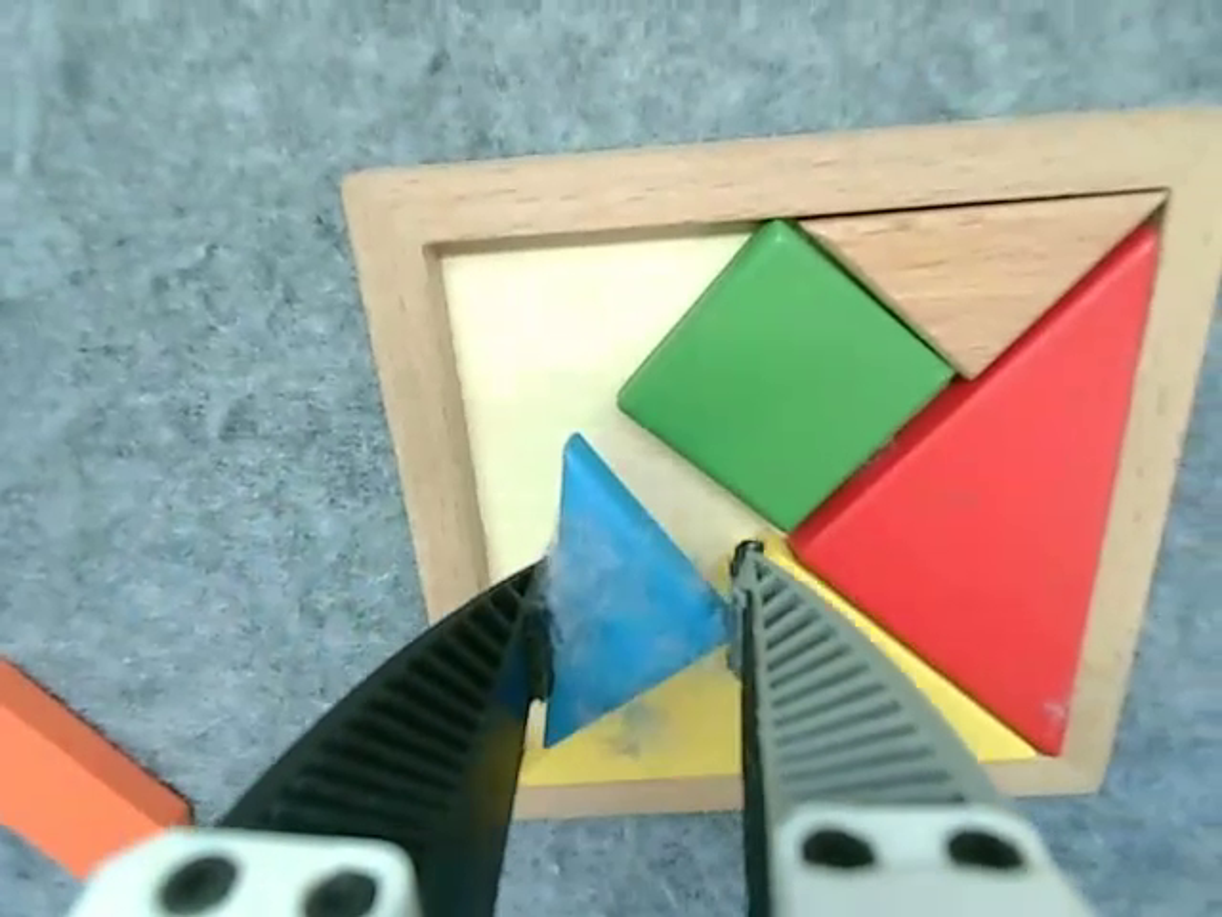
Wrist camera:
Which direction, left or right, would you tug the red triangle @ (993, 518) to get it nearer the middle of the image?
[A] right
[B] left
B
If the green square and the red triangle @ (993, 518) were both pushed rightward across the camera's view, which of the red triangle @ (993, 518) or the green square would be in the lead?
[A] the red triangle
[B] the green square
A
